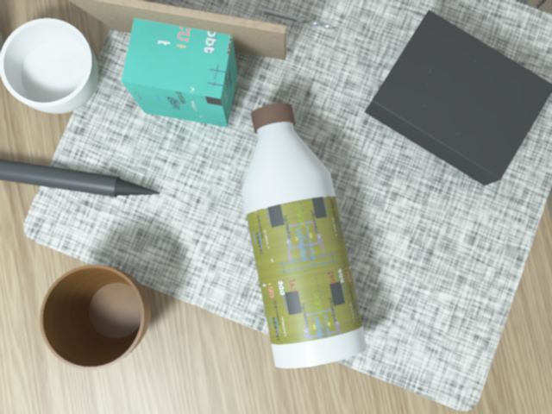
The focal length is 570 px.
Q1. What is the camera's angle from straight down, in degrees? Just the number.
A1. 7

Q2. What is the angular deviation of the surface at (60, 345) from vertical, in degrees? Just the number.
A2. 3

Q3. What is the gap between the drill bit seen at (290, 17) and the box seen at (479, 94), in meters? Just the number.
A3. 0.051

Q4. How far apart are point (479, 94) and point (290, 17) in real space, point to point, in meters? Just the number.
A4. 0.155

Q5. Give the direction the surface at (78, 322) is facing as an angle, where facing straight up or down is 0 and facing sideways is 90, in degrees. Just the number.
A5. 72

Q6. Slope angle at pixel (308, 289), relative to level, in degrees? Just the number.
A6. 3

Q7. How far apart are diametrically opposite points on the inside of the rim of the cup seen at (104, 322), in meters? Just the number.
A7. 0.061

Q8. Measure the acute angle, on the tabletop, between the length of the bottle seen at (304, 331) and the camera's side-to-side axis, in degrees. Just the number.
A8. 79

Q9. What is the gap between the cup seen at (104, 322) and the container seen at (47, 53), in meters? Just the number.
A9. 0.119

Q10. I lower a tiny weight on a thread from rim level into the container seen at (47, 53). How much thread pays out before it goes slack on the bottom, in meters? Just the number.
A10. 0.025

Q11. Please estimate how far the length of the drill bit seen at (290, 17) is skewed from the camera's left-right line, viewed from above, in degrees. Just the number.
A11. 14

